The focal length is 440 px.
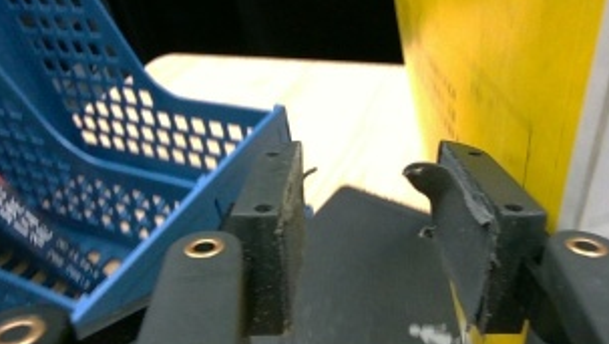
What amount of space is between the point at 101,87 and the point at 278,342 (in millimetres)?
265

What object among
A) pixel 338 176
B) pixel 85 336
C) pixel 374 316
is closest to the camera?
pixel 85 336

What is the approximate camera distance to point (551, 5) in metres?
0.078

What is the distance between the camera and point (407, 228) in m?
0.263

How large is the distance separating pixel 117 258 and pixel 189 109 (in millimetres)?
122

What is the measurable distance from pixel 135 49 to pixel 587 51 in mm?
1550

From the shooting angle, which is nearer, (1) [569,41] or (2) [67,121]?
(1) [569,41]

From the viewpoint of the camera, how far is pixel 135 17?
1.431 metres

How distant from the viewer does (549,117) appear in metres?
0.084

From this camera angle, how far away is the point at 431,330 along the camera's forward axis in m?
0.205

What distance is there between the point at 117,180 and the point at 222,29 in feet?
4.112

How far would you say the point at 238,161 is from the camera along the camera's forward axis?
25.6 centimetres

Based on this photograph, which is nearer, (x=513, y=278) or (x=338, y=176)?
(x=513, y=278)

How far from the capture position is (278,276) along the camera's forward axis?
0.266 ft

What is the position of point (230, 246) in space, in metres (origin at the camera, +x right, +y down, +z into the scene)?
(-0.013, 0.013, 0.075)

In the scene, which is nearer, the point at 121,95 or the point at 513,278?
the point at 513,278

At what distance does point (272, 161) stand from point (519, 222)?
2.12 inches

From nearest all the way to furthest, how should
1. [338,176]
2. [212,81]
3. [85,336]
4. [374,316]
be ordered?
[85,336] → [374,316] → [338,176] → [212,81]

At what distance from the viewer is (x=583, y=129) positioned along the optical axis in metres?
0.074

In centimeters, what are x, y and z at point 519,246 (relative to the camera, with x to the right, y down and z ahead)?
(4.0, 1.4, 7.7)

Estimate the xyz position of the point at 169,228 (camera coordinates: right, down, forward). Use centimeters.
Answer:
(-6.4, 2.7, 21.4)

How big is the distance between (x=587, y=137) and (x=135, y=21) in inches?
61.02

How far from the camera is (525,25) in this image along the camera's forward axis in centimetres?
9.1
